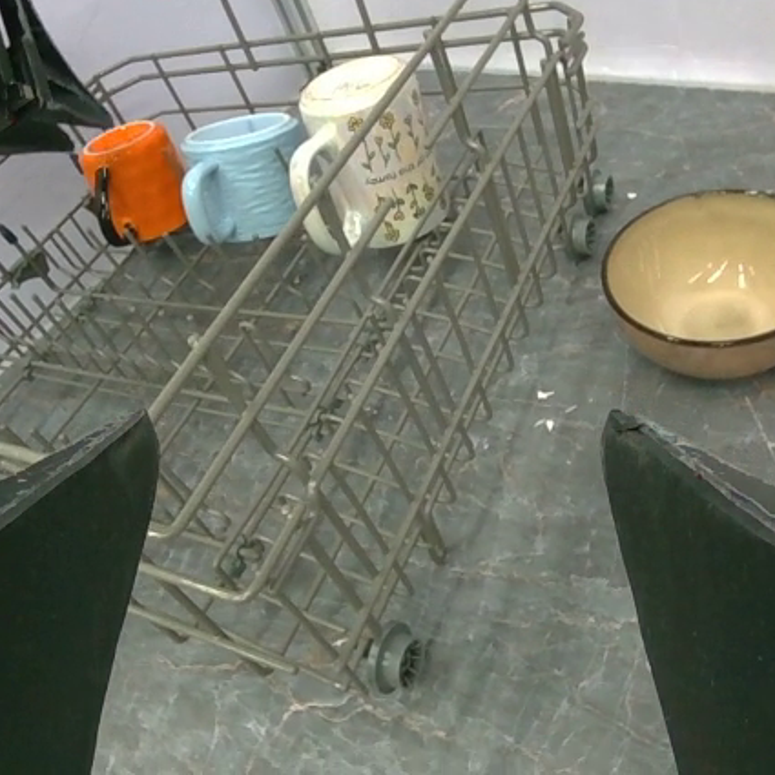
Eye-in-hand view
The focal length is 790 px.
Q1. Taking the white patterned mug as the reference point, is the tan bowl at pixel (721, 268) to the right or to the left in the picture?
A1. Right.

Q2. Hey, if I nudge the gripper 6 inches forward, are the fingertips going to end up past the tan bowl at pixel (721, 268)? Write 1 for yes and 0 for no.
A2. 0

